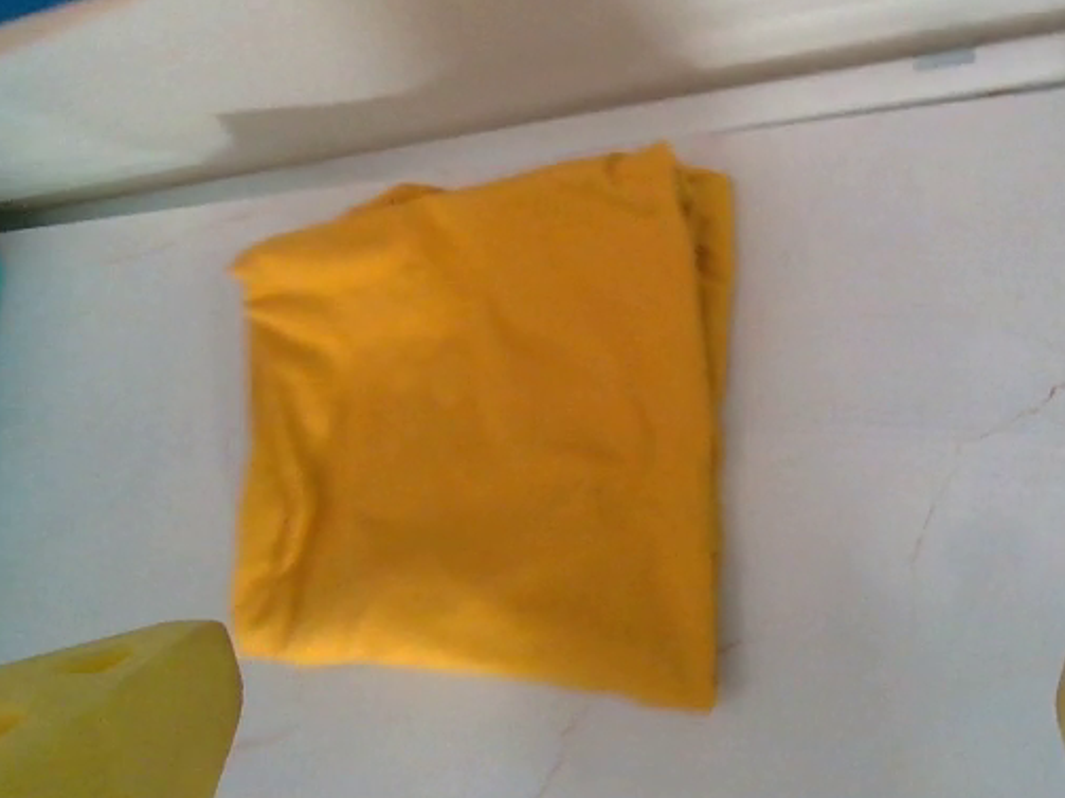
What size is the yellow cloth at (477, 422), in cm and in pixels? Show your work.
True size ≈ 20.5 cm
Edges: (466, 670), (488, 184)
Size in the image = √((488 - 466)² + (670 - 184)²) = 486 px
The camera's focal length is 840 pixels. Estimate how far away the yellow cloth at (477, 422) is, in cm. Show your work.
Depth = focal length · true size / size in the image = 840 · 20.5 / 486 = 35.4 cm
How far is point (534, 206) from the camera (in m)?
0.352
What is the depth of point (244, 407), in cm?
43.7
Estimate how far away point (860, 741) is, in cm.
29.6
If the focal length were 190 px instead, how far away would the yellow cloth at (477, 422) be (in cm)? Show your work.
Depth = focal length · true size / size in the image = 190 · 20.5 / 486 = 8.0 cm
